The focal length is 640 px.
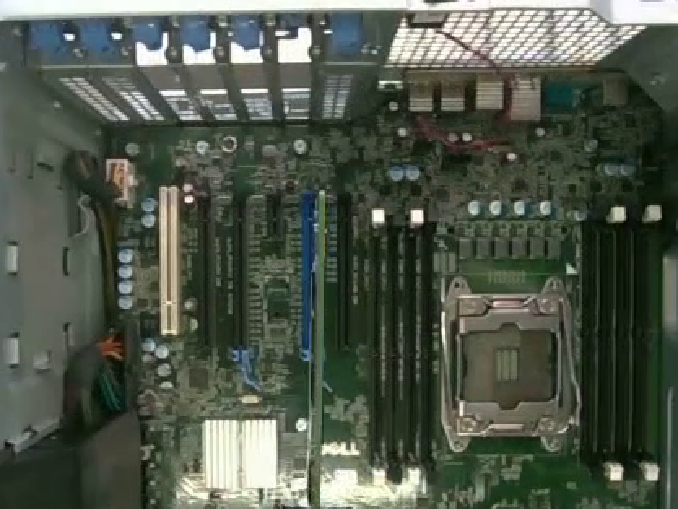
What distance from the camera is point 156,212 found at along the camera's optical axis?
1.234 ft

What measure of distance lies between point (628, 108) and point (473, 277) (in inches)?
5.39

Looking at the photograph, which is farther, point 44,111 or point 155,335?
point 155,335

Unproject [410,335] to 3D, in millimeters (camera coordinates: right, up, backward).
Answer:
(42, -49, -385)

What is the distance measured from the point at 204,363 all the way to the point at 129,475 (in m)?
0.079

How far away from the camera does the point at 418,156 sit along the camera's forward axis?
392mm

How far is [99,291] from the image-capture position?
0.368 meters

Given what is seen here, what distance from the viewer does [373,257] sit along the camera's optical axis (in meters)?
0.385

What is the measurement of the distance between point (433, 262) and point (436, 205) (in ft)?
0.112

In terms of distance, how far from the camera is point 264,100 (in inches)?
13.28

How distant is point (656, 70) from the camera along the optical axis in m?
0.329

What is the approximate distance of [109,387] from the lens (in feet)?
1.120

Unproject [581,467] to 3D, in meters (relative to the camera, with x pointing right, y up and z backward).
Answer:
(0.145, -0.128, -0.390)

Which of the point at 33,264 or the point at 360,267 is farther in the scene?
the point at 360,267

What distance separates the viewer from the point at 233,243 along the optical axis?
0.379 meters

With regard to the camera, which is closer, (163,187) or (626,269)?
(163,187)

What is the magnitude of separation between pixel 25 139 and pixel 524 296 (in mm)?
283
